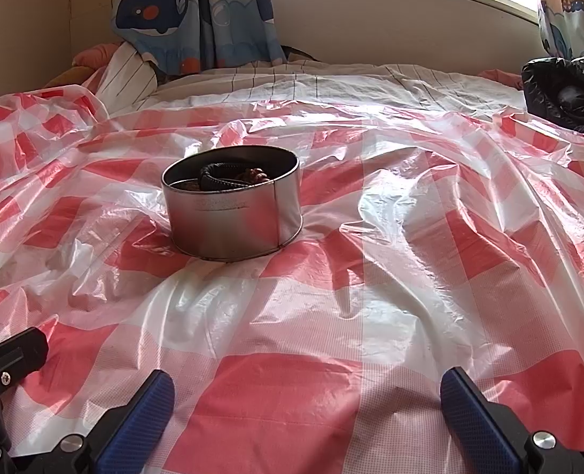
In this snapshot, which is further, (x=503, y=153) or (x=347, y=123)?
(x=347, y=123)

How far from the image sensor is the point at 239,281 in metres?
0.176

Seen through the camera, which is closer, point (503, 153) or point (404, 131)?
point (503, 153)

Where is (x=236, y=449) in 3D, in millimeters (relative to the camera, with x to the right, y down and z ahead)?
(-18, 65, 85)

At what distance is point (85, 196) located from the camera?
0.237 m

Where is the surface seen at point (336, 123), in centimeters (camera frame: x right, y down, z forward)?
(6.1, -16.2, 44.6)

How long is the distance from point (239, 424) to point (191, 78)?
0.974 metres

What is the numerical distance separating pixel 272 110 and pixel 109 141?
10.38 inches

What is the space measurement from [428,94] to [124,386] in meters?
0.861

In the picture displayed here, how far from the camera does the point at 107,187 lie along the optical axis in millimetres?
255

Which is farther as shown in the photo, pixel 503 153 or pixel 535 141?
pixel 535 141

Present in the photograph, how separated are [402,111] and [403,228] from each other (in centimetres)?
42.2

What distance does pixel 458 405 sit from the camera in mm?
86

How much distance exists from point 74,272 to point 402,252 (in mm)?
204

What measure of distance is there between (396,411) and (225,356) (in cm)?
7.0

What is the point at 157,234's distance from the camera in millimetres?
222

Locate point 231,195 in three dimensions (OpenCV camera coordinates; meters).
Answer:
(-0.035, -0.025, 0.187)

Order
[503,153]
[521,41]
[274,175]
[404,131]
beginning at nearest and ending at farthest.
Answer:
[274,175]
[503,153]
[404,131]
[521,41]

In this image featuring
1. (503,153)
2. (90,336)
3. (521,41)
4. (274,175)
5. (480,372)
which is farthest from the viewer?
(521,41)

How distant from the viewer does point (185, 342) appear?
0.442ft

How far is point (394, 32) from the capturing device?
98.7 cm

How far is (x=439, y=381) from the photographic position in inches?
4.22

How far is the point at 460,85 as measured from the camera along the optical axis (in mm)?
819
